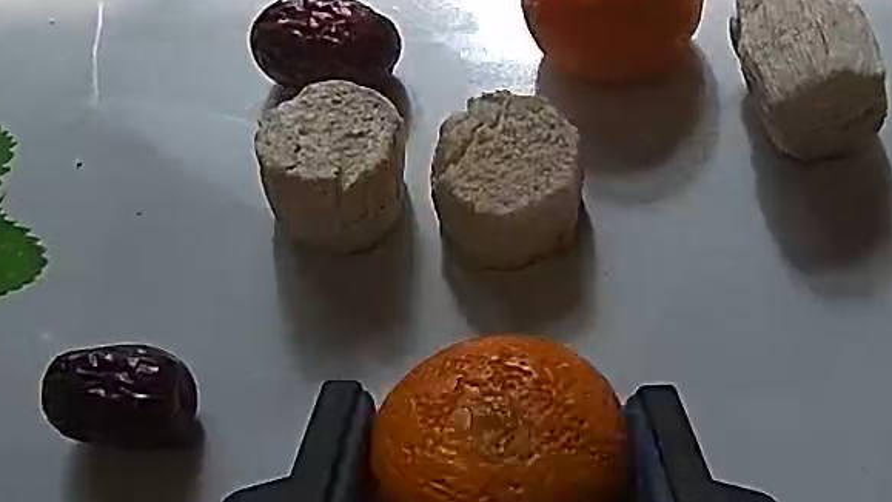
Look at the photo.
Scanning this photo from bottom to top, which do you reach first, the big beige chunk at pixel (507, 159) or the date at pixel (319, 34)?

The big beige chunk

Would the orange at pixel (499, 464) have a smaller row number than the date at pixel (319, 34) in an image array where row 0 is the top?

No

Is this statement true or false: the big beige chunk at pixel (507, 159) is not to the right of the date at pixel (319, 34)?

False

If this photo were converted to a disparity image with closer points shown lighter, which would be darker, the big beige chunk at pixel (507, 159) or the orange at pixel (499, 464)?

The big beige chunk

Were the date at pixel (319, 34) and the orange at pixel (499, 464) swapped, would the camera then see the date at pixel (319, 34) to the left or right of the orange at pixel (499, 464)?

Right

